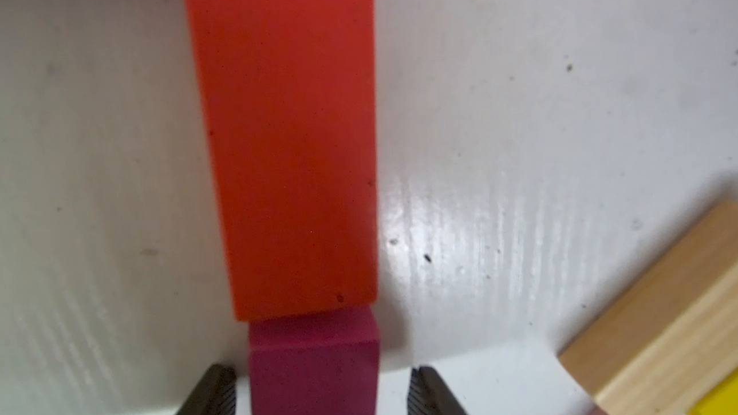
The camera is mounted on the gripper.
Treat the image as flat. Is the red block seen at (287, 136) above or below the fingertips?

above

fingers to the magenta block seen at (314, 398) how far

0.015 meters

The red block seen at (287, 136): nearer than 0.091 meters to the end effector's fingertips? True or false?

true

